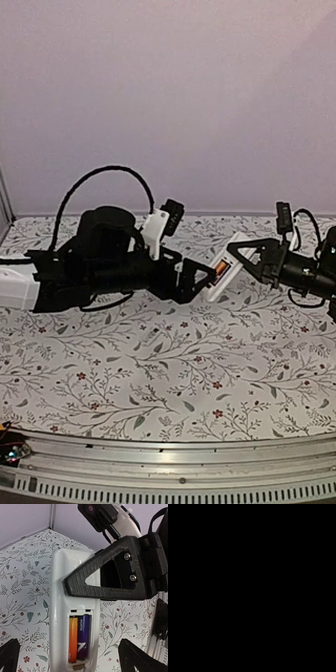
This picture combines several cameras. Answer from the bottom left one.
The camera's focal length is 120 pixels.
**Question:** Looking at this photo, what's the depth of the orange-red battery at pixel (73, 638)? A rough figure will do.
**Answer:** 4 in

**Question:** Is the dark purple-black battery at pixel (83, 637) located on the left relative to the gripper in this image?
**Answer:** no

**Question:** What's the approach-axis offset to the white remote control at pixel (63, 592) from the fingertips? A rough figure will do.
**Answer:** 1 in

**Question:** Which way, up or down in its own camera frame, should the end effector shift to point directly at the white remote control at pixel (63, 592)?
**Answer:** up

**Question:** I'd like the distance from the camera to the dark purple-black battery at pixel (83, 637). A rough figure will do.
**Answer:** 4 in

